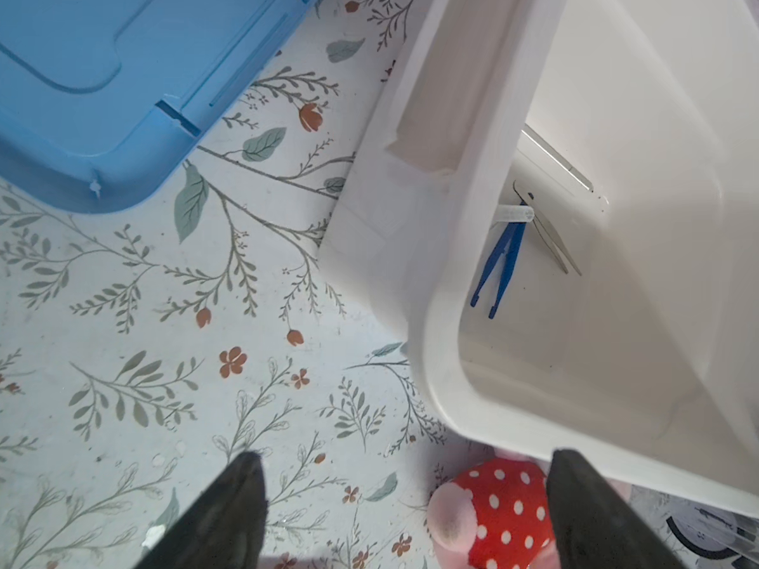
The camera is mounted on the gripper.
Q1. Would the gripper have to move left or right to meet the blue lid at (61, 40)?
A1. left

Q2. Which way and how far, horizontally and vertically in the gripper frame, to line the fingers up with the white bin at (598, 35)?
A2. right 12.6 cm and up 7.0 cm

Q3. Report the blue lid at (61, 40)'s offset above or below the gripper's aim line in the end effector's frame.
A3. up 7.2 cm

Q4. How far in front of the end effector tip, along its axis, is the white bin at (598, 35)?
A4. 24.1 cm

